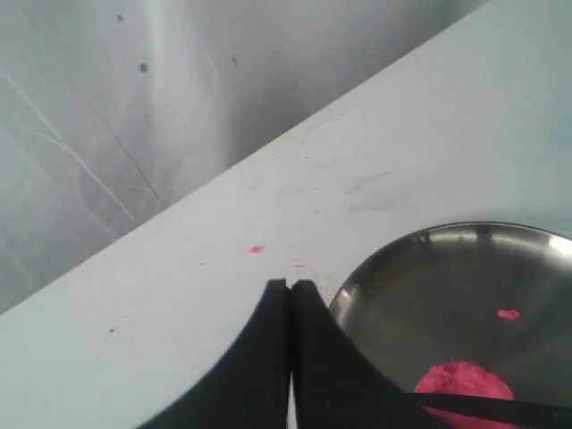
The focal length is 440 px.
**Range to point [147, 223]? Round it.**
Looks like 0.58 metres.

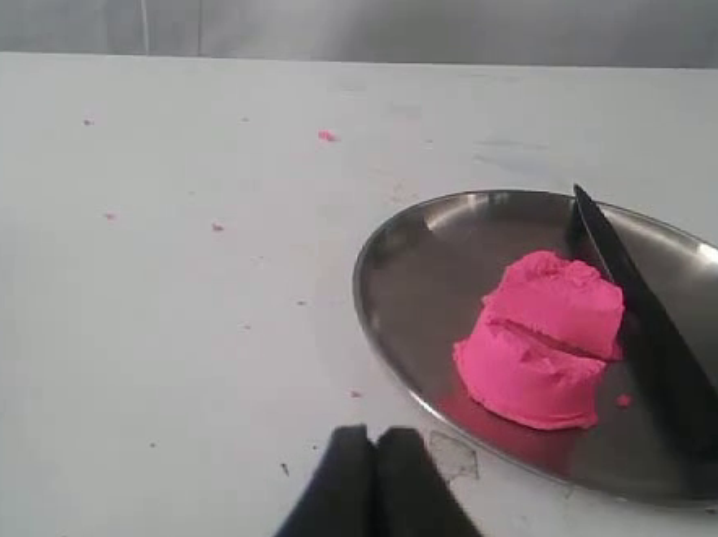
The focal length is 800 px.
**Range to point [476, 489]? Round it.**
Looks like 0.34 metres.

